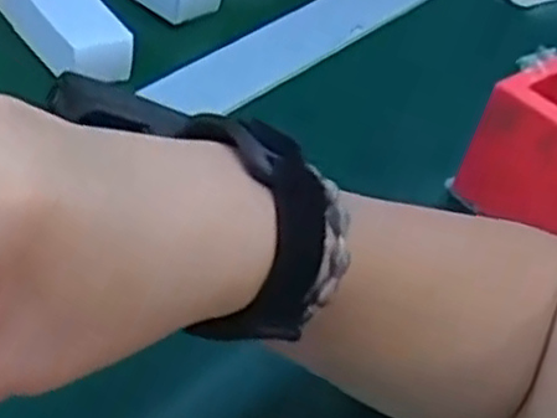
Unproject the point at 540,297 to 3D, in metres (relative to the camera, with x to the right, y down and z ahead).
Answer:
(0.092, 0.031, 0.319)

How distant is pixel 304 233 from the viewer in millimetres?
231

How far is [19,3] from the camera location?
56.2 cm

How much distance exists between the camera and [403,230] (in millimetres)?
313

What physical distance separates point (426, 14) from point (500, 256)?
1.188 ft

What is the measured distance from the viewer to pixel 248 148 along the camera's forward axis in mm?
230

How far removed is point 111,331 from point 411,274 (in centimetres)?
14.7

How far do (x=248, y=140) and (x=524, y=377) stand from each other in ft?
0.512

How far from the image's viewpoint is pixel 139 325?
19.4 cm

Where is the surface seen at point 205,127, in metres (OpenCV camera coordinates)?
(-0.020, -0.023, 0.236)

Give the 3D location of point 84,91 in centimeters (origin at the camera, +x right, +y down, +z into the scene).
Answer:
(-5.9, -3.6, 25.7)

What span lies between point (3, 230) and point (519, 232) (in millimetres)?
230

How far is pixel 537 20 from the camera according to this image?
680 mm

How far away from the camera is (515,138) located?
1.376 feet

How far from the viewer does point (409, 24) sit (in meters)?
0.641

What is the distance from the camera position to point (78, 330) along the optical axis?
0.600 feet
